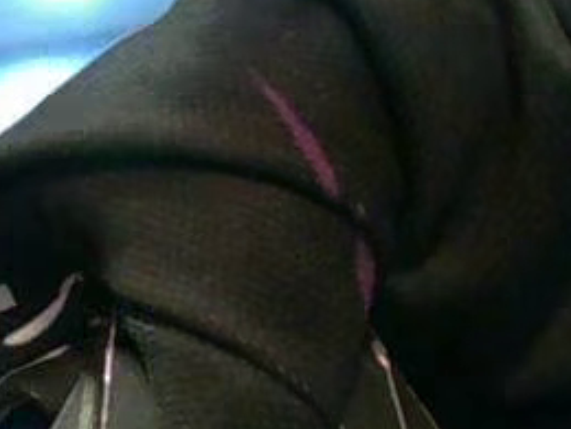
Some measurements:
How far does point [512, 368] lie from the point of view of this shot? I need it in inches. Tell me briefly. It's roughly 4.0 in from the lens.
Depth to point [471, 199], please. I need it in inches. Tell me briefly. 4.3 in, roughly.
Checking: how far is point [523, 269] from my camera right now? I need it in inches. Tell me briefly. Estimated at 4.3 in.
Guess how far point [275, 229] is from the lens. I need it in inches. Tell me briefly. Maybe 3.2 in.
Range to point [521, 155]? I need it in inches. Tell me briefly. It's 4.4 in away.
please estimate depth for point [168, 31]
I need it in inches. Tell me briefly. Its depth is about 4.1 in.
